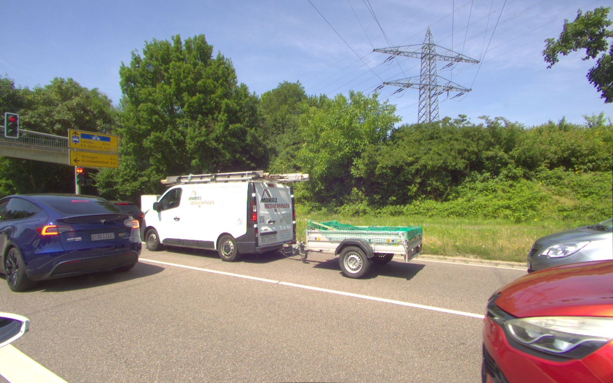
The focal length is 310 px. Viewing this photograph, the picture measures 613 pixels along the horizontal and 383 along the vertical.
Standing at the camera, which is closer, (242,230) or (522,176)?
(242,230)

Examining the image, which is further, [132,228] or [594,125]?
[594,125]

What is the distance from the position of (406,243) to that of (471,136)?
15412 mm

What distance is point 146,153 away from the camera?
90.9 feet

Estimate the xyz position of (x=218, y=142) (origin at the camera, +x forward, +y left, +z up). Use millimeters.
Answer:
(23876, 6738, 4000)

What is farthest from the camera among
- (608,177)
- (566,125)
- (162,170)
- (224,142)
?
(162,170)

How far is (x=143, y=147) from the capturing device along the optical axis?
26.4 meters

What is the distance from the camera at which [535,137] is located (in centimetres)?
2035

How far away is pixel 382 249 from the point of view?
19.4 feet

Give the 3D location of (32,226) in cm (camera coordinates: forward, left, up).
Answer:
(508, 444, -45)

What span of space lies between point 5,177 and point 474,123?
153 feet

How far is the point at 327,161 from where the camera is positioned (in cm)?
1908

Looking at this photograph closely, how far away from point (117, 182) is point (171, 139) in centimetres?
1029

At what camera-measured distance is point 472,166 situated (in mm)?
19121

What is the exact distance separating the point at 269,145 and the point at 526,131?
837 inches

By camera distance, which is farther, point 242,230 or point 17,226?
point 242,230

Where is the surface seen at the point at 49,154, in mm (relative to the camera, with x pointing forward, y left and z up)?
(29086, 23853, 3791)

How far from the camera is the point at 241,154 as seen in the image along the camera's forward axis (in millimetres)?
25924

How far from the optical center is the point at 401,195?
18122 mm

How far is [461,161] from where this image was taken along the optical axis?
53.6 feet

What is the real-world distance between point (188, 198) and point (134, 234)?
2.43 m

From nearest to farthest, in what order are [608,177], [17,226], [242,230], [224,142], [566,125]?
[17,226], [242,230], [608,177], [566,125], [224,142]

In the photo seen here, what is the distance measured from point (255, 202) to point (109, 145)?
20.3 m
